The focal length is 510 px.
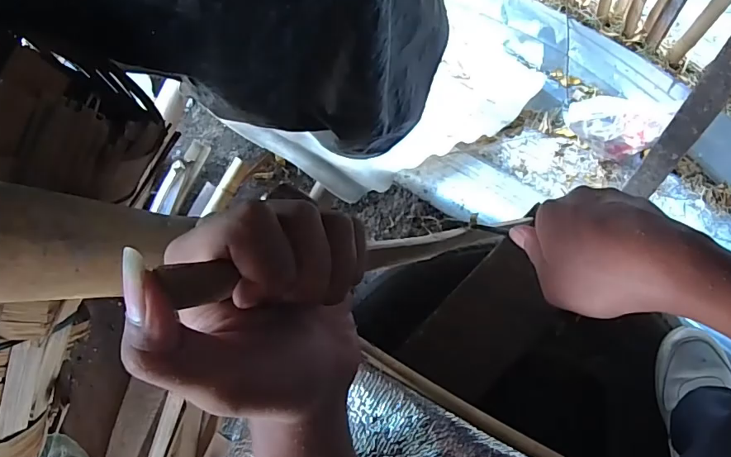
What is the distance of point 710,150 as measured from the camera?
2.927 feet

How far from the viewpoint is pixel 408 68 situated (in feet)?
2.232

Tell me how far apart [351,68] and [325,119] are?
4.68 inches

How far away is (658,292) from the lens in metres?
0.226

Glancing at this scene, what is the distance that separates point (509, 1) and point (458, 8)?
15.7cm

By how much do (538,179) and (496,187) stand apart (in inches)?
4.42

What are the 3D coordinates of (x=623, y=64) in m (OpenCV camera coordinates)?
(0.537, -0.369, 0.953)

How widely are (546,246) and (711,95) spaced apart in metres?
0.481

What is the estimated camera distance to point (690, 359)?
50.7 centimetres

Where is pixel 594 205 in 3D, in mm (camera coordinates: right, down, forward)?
(136, -16, 284)

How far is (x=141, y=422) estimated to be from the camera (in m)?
0.525

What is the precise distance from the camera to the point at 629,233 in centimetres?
24.9

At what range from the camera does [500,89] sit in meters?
1.065

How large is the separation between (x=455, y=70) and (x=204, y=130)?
652 millimetres

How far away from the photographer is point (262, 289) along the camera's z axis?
172mm

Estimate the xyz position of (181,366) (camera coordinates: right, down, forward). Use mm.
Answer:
(-63, 43, 157)

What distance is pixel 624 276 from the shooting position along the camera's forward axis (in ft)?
0.787

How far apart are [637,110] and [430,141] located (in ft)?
1.410
